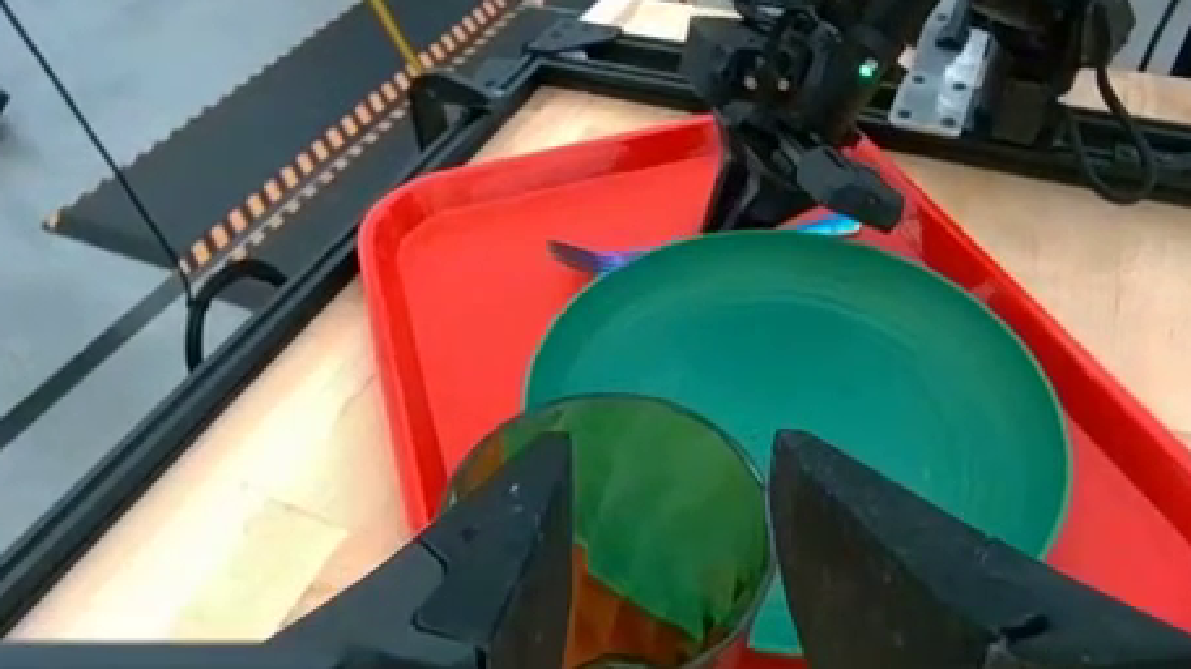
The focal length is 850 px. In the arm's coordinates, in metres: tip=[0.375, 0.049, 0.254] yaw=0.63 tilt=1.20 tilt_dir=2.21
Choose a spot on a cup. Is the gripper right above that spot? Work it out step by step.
Cup: pixel (672, 557)
Going straight down, the gripper lands: below the image
Gap right in the image ≈ 0.009 m
Gap up in the image ≈ 0.087 m
Image right, in the arm's axes = (cos(yaw), sin(yaw)) = (cos(0.63), sin(0.63)) = (0.808, 0.589)
Image up, in the arm's axes = (-sin(yaw), cos(yaw)) = (-0.589, 0.808)
Move = gap right × image right + gap up × image up = 0.009 × (0.808, 0.589) + 0.087 × (-0.589, 0.808) = (-0.044, 0.076) m
Target = tip + move = (0.375, 0.049) + (-0.044, 0.076) = (0.331, 0.125) m
Length of the move = √((-0.044)² + 0.076²) = 0.088 m
Lined up (within 0.02 m)? 0.088 ≥ 0.02, so no
